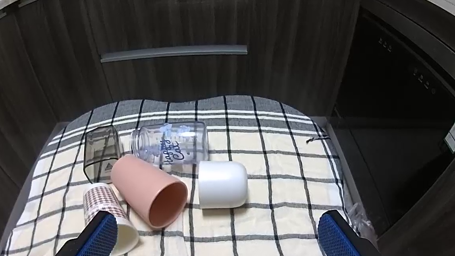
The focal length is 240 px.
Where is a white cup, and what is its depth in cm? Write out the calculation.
Location: (223, 184)
Edge pixels: (196, 185), (247, 184)
Size in pixels = √((247 − 196)² + (185 − 184)²) = 51 px
True size ≈ 6.8 cm
Depth = focal length × true size / size in pixels = 240 × 6.8 / 51 = 32.0 cm
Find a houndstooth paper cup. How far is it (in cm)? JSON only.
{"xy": [103, 202], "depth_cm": 29.6}
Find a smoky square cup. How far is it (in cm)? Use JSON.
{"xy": [101, 150], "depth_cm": 37.2}
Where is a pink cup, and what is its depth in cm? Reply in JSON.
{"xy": [150, 190], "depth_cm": 29.6}
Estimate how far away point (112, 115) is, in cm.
51.7
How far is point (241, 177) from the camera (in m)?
0.322
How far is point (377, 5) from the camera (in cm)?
56.1
